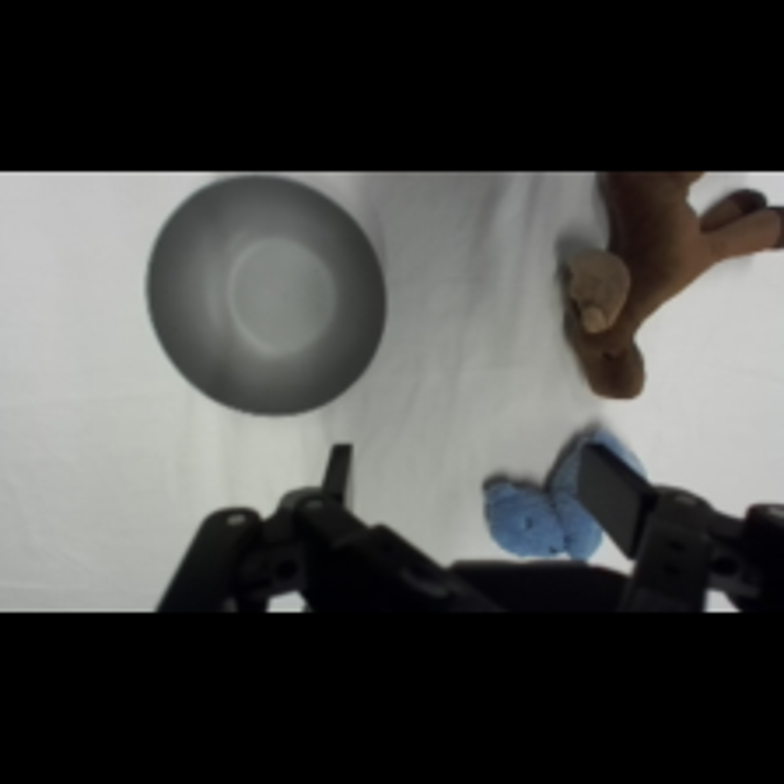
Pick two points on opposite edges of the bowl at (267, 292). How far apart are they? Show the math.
Actual size ≈ 17.3 cm
Edges: (148, 295), (383, 295)
Size in the image = 383 - 148 = 235 px
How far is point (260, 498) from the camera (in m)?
0.424
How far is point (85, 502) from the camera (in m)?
0.423
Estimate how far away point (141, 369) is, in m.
0.384
